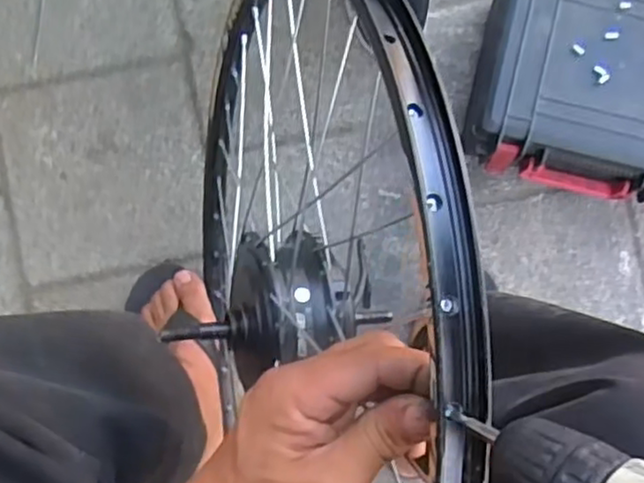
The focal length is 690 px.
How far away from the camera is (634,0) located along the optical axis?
29.97 inches

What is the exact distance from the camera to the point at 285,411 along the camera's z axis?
311mm

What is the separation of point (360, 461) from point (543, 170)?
22.70 inches

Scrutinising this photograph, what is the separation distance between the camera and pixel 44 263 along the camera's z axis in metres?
0.795

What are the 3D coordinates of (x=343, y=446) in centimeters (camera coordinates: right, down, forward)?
(1.0, 9.6, 31.2)

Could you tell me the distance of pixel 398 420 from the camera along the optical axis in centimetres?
31.3

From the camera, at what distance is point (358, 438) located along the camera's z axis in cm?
31.3

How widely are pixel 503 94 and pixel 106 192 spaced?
46.3 centimetres

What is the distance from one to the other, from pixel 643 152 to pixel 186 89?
521mm

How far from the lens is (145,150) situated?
2.738ft

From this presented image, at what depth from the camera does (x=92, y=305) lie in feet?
2.627

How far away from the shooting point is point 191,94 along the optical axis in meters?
0.852

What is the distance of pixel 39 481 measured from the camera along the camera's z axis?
397 millimetres

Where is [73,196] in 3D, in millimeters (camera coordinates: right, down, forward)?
(-295, -50, 818)

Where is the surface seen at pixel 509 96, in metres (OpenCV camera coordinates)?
(0.195, -0.147, 0.740)
